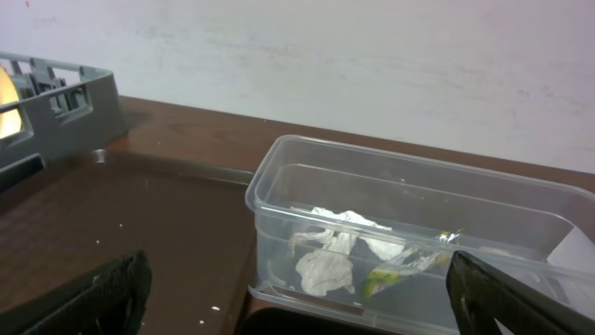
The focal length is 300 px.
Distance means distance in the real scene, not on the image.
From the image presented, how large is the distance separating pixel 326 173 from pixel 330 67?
0.30 meters

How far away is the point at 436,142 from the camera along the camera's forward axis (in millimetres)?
589

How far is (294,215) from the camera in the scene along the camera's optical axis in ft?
0.71

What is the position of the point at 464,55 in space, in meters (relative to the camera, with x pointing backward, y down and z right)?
(-0.512, -0.189, 0.290)

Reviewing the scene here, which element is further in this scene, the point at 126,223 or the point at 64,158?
the point at 64,158

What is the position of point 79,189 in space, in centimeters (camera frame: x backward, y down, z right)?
(-37.2, 2.9, -26.8)

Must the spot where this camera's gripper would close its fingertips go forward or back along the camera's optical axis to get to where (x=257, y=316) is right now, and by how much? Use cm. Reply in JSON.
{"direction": "forward", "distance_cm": 15.9}

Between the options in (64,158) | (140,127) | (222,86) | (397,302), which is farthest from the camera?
(222,86)

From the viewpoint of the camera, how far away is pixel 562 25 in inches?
18.46

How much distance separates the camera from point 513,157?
0.57m

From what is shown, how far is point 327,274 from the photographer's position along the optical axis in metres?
0.26

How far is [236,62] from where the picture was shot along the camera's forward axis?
58.9 cm

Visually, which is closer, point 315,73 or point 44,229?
point 44,229

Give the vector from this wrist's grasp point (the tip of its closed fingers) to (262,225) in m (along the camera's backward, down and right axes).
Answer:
(-0.140, 0.011, -0.025)

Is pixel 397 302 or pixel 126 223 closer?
pixel 397 302

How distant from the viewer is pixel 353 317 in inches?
10.25

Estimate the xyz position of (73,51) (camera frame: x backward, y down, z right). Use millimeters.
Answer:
(-641, -246, -474)

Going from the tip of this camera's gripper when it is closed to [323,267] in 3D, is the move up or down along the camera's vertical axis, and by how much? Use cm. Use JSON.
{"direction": "down", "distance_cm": 5.1}

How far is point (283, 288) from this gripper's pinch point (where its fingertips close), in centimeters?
19.8

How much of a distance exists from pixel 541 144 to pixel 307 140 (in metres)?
0.50

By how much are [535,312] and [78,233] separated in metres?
0.37

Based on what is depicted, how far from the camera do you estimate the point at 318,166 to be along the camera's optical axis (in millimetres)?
334

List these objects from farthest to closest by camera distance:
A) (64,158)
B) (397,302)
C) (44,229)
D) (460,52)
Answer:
(460,52) > (64,158) > (44,229) > (397,302)

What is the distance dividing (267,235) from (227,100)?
1.469 feet

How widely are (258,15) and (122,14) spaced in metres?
0.28

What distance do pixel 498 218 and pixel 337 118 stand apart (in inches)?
13.54

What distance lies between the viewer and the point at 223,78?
608 mm
